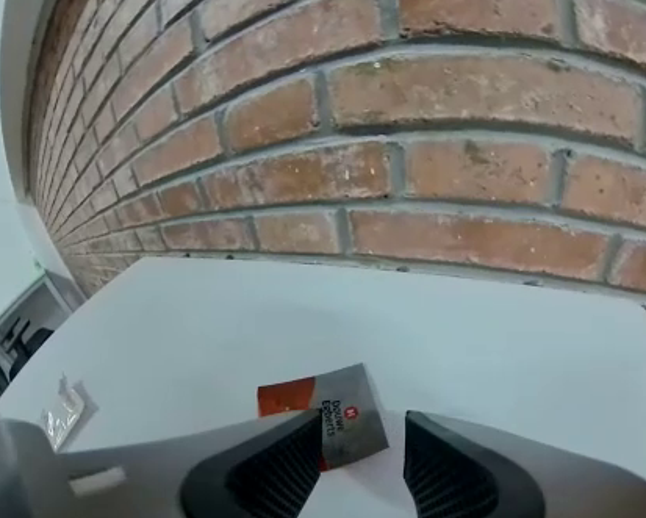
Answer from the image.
**Report the depth value at the brick wall at (493,115). Round it. Answer "skip" if you can't see it.**
~12 centimetres.

**What's the depth of the white table at (493,349) in this frame? Round it. Answer "skip" if you can't see it.**
~12 centimetres.

**Give an estimate of the distance between pixel (473,271) and pixel (263,296). Round it.**
~20 centimetres.

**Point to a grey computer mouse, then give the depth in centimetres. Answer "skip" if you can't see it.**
skip

**I want to know how far pixel (452,110) is from pixel (297,340). Round it.**
~20 centimetres.

